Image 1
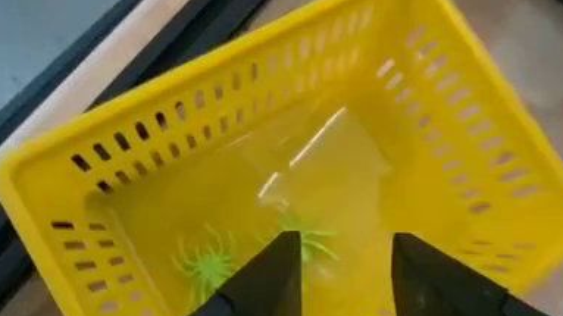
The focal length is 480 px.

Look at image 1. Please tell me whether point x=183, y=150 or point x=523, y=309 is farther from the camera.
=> Point x=183, y=150.
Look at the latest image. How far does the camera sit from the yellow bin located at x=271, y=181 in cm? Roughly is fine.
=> Approximately 20 cm.
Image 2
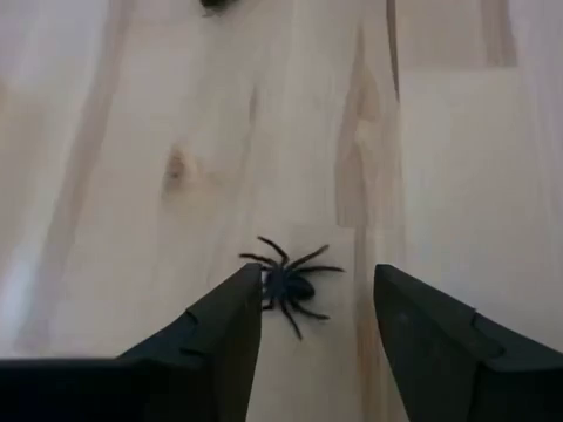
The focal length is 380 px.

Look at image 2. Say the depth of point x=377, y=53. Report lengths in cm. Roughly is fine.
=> Approximately 15 cm.
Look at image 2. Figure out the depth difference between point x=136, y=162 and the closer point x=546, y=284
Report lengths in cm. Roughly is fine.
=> Approximately 4 cm.
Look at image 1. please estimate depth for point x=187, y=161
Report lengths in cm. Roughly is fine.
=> Approximately 19 cm.
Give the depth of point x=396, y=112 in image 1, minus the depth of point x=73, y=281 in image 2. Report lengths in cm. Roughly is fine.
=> 7 cm.
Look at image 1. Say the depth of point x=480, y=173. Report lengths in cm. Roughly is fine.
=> Approximately 18 cm.
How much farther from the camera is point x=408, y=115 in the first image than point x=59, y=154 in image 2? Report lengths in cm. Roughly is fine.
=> 4 cm.
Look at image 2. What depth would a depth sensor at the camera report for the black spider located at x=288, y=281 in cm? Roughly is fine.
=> Approximately 12 cm.
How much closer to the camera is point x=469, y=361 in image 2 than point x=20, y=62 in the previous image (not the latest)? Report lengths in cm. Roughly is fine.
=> 98 cm.
